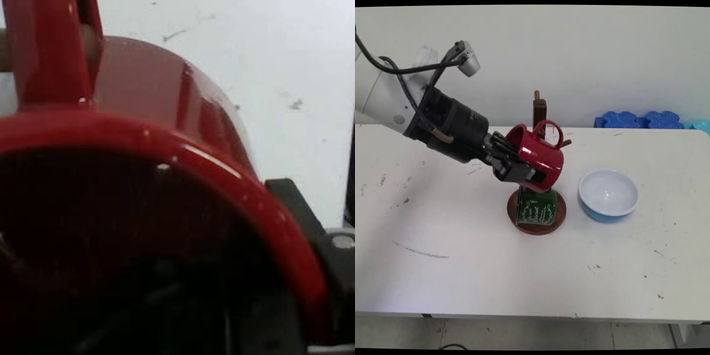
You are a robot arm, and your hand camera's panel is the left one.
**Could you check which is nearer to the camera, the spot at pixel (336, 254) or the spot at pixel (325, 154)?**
spot at pixel (336, 254)

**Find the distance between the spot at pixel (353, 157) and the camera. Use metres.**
1.223

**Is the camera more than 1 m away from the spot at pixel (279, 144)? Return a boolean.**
False

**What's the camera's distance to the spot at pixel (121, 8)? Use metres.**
0.553

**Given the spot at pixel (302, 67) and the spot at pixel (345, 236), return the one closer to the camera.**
spot at pixel (345, 236)

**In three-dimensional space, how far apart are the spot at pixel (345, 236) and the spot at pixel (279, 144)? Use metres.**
0.393

